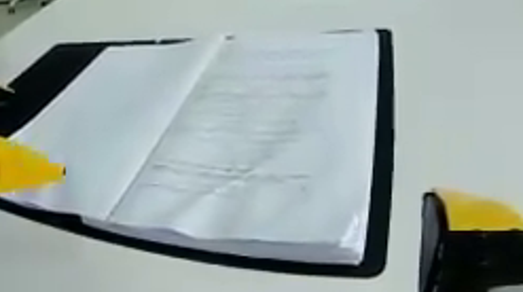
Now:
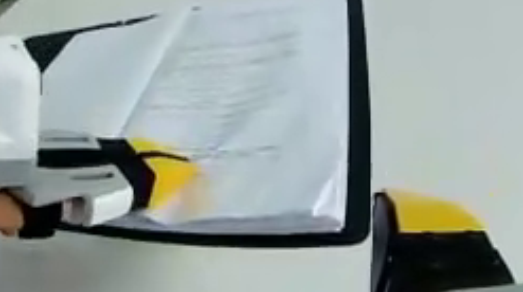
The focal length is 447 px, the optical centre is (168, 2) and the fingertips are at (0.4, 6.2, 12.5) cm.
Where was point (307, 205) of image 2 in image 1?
[333, 237]
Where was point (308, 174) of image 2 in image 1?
[334, 208]
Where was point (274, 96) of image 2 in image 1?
[304, 131]
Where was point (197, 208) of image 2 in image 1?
[227, 228]
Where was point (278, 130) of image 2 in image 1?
[308, 162]
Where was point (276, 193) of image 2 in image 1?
[303, 222]
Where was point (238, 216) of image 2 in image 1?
[266, 240]
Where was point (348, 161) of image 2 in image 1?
[370, 201]
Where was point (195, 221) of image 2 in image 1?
[225, 240]
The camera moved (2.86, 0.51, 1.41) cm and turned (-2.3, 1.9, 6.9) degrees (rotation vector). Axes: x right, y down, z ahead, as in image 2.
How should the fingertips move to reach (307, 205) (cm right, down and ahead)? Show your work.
In image 1: (333, 237)
Lens distortion: too large to triangulate
Estimated depth ≈ 23.0 cm
Right of the camera ≈ 8.0 cm
Down from the camera ≈ 11.7 cm
Offset = (right, down, depth) - fingertips = (8.0, 11.7, 23.0) - (0.4, 6.2, 12.5) = (7.6, 5.5, 10.5) cm
Between the fingers? no
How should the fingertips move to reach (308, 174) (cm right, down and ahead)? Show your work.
In image 1: (334, 208)
Lens distortion: too large to triangulate
Estimated depth ≈ 25.2 cm
Right of the camera ≈ 8.6 cm
Down from the camera ≈ 10.6 cm
Offset = (right, down, depth) - fingertips = (8.6, 10.6, 25.2) - (0.4, 6.2, 12.5) = (8.2, 4.4, 12.7) cm
Between the fingers? no
